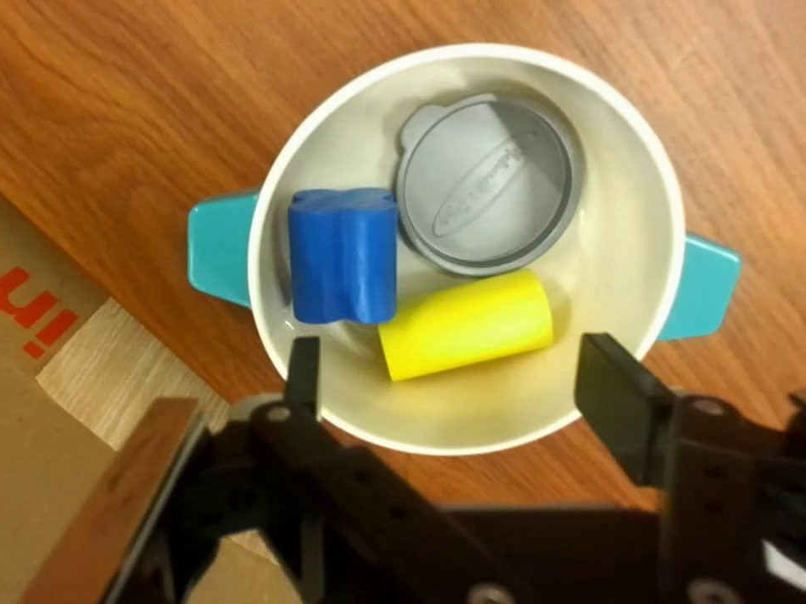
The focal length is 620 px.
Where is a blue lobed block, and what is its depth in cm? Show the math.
Pixel: (342, 257)
Endpoints: (343, 190), (343, 320)
Size in the image = 320 - 190 = 130 px
Actual size: about 4.5 cm
Distance from the camera = focal length * actual size / size in the image = 620 * 4.5 / 130 = 21.5 cm
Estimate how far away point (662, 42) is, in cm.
21.3
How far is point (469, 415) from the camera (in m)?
0.214
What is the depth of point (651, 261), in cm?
18.8
